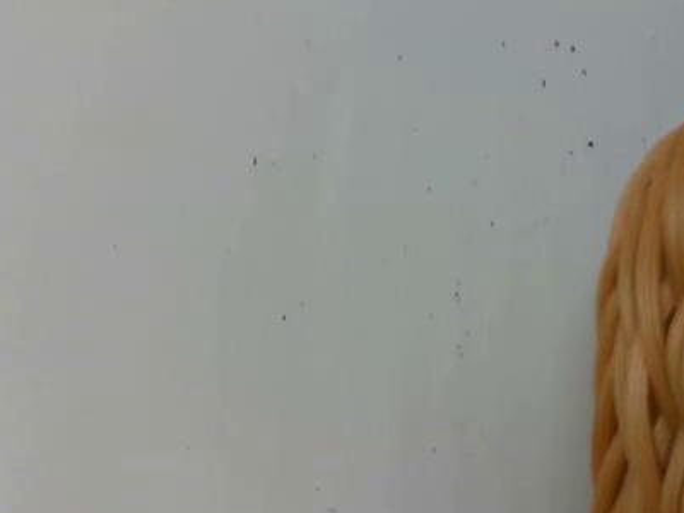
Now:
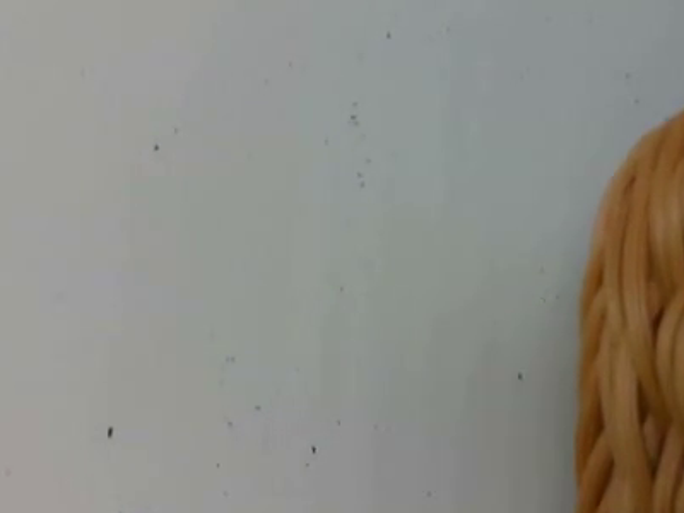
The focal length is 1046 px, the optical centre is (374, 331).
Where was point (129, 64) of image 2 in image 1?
[268, 242]
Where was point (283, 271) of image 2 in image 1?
[388, 432]
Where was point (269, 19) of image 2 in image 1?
[392, 207]
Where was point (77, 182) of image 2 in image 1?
[215, 344]
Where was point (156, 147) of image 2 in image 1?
[285, 316]
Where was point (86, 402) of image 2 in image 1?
out of view
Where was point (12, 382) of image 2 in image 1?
out of view
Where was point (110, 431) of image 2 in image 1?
out of view
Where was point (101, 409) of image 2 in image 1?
out of view
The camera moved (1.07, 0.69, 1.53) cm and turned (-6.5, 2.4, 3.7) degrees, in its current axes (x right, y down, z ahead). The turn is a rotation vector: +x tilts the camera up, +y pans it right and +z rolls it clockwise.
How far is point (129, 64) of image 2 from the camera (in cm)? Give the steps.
In image 1: (268, 242)
Lens distortion: small
Without the rotation = (268, 242) rotated by (6.5, -2.4, -3.7) degrees = (212, 129)
Parallax in x = 212 - 129 = 83 px
Pixels from centre = 212 - 374 = -162 px
Depth = (focal length × move right - pixels from centre × move ahead) / parallax = (1046 × 1.07 - (-162) × 1.53) / 83 = (1119.22 - (-247.86)) / 83 = 1367.08 / 83 = 16.5 cm
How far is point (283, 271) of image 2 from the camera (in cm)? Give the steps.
In image 1: (388, 432)
Lens distortion: small
Without the rotation = (388, 432) rotated by (6.5, -2.4, -3.7) degrees = (347, 313)
Parallax in x = 347 - 283 = 64 px
Pixels from centre = 347 - 374 = -27 px
Depth = (focal length × move right - pixels from centre × move ahead) / parallax = (1046 × 1.07 - (-27) × 1.53) / 64 = (1119.22 - (-41.31)) / 64 = 1160.53 / 64 = 18.1 cm
